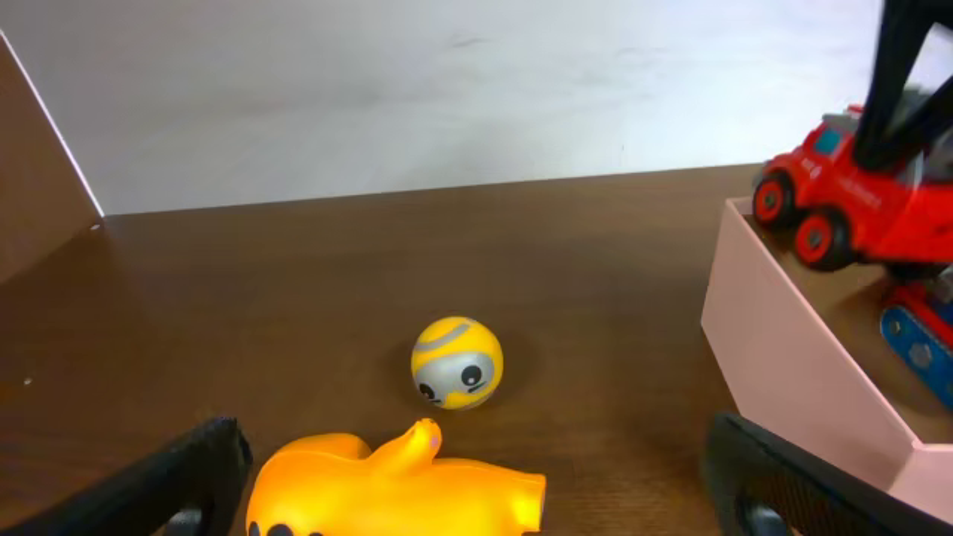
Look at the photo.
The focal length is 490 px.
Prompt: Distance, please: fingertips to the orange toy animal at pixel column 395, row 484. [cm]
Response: 14.4 cm

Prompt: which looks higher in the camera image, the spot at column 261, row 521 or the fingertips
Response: the fingertips

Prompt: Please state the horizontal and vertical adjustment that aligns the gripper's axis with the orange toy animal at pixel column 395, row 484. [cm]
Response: 3.7 cm to the left and 11.2 cm down

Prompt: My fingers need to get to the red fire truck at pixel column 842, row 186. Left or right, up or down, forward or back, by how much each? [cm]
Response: 17.9 cm to the right, 0.5 cm up and 15.9 cm forward

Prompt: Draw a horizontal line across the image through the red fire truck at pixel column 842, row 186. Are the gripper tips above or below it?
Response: below

